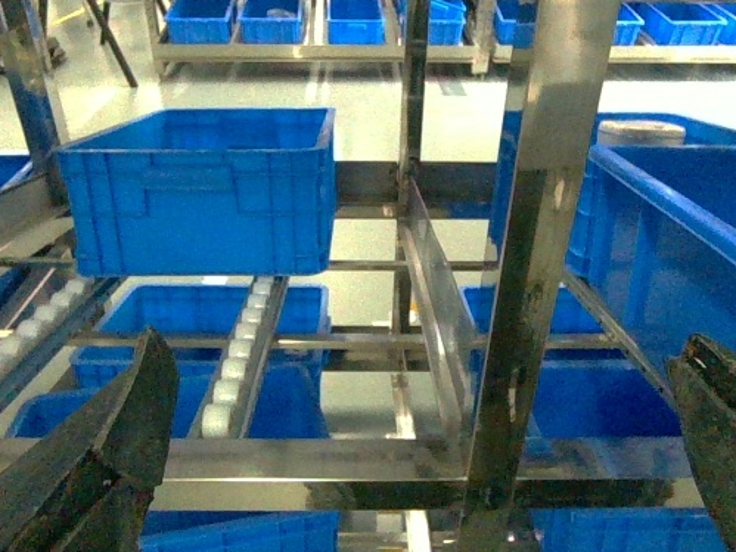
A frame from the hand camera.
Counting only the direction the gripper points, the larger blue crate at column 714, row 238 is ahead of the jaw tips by twenty-nine centimetres.
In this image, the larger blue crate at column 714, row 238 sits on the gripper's right.
